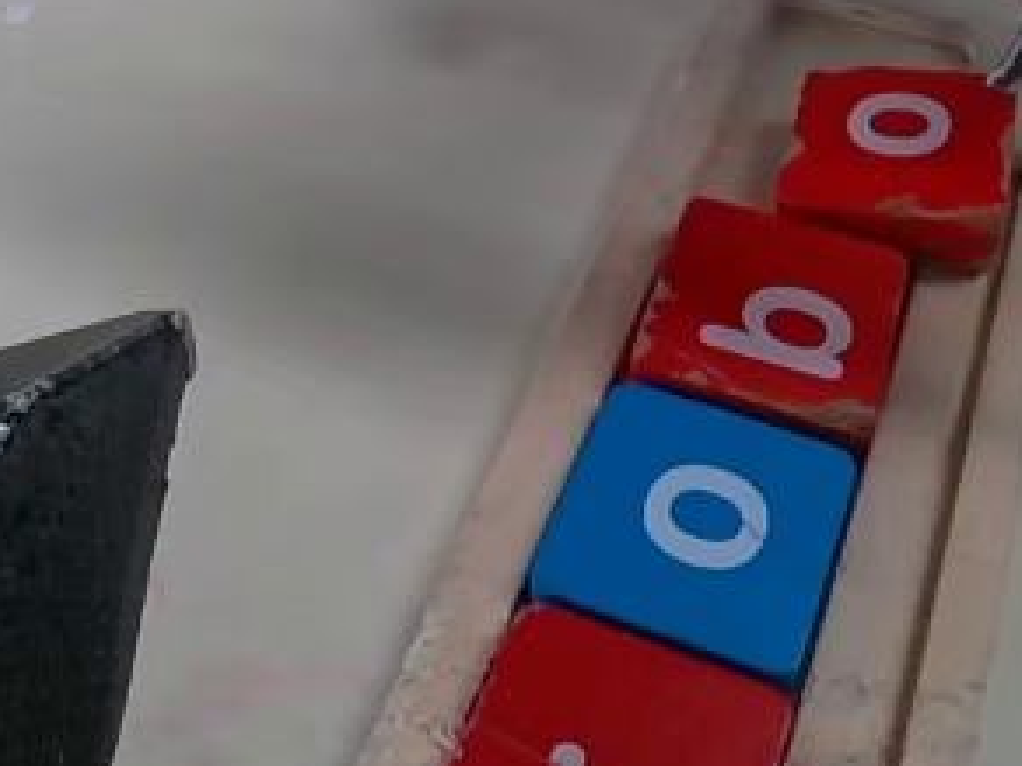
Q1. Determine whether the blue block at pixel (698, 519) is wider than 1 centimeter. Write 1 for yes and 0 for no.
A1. 1

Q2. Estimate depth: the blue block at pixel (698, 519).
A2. 16 centimeters.

